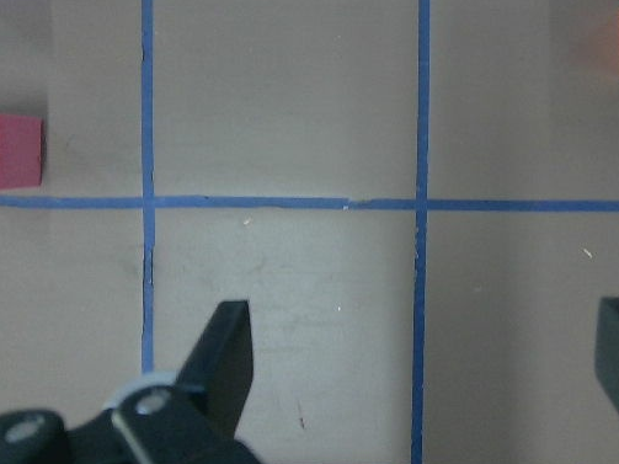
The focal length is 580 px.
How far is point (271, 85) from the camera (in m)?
0.500
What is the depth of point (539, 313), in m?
0.509
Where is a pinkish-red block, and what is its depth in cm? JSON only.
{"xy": [9, 139], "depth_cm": 46.3}
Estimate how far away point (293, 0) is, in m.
0.497
